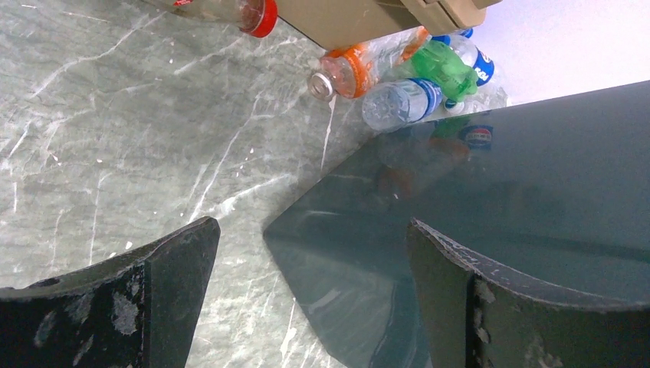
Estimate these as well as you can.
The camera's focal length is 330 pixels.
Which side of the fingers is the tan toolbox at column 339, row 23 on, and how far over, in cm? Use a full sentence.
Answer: For the fingers to line up with the tan toolbox at column 339, row 23, the hand should shift 2 centimeters to the right.
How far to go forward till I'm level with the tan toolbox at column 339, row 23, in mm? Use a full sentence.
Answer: Along the tool axis, the tan toolbox at column 339, row 23 sits beyond the tool tip by 269 millimeters.
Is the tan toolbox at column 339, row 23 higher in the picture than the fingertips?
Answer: Yes.
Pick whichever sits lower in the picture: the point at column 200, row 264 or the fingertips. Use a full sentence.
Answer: In the picture, the point at column 200, row 264 appears lower than the fingertips.
